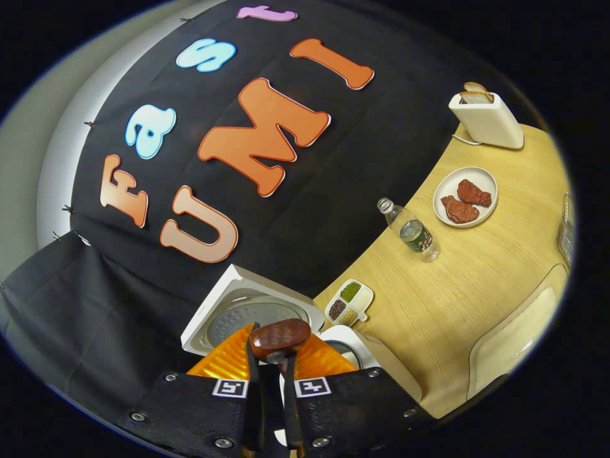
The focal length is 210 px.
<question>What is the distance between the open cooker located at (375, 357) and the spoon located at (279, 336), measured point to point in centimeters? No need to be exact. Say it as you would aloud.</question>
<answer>twenty-four centimetres</answer>
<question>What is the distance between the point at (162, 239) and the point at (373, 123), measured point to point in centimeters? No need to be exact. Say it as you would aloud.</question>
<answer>ninety-five centimetres</answer>
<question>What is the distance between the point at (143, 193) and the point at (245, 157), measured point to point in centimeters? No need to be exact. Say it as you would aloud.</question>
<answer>forty-five centimetres</answer>
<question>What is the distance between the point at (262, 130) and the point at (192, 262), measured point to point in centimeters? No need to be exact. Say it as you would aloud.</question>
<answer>sixty-five centimetres</answer>
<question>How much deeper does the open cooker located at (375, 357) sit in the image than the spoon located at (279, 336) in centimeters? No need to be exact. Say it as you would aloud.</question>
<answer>fourteen centimetres</answer>
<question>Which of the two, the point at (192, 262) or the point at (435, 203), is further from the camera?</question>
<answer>the point at (192, 262)</answer>
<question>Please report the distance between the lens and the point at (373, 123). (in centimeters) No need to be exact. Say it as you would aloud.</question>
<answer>fifty-seven centimetres</answer>
